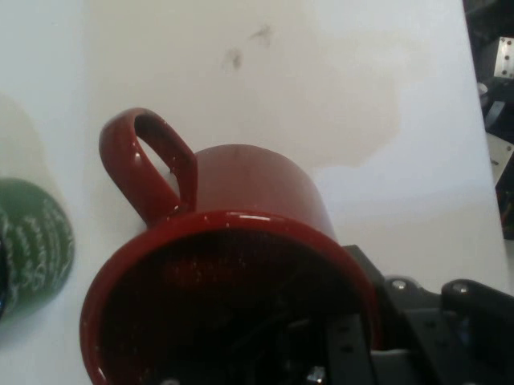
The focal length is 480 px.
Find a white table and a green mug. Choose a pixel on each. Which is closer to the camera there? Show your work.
White table: pixel (361, 95), depth ~ 27.1 cm
Green mug: pixel (33, 241), depth ~ 24.2 cm
Comparison: 24.2 < 27.1
Closer: green mug
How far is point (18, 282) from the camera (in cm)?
22.8
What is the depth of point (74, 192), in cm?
28.8
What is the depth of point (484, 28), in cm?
54.4
